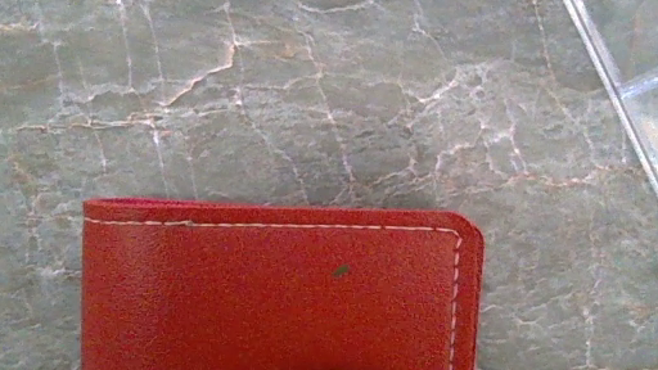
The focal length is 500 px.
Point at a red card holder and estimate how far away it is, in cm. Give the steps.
Pixel: (213, 301)
Edges: (82, 358), (473, 364)
Span in the image = sqrt((473 - 82)**2 + (364 - 358)**2) = 391 px
Real span ~ 7.2 cm
Depth = focal length * real span / span in the image = 500 * 7.2 / 391 = 9.2 cm
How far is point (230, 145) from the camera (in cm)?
10.1
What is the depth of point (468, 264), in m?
0.088
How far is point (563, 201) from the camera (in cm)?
10.0
